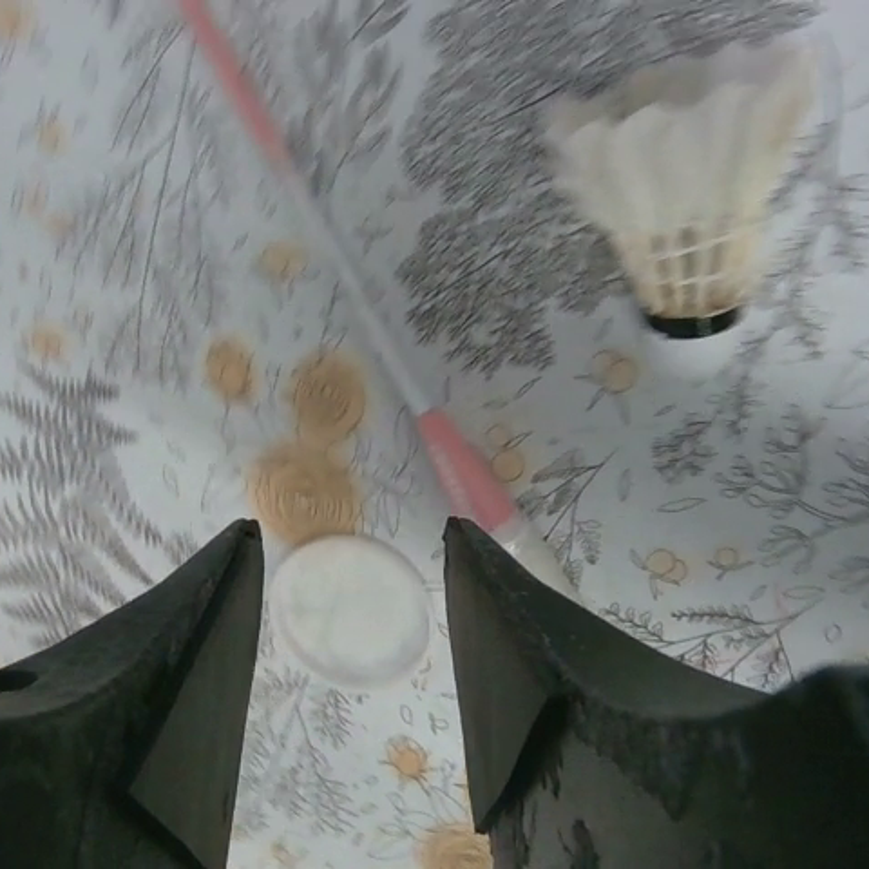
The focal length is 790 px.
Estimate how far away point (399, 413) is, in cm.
27.4
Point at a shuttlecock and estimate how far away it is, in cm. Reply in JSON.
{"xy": [672, 145], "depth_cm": 17.4}
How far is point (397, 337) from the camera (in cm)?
26.6
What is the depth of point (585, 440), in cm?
25.7
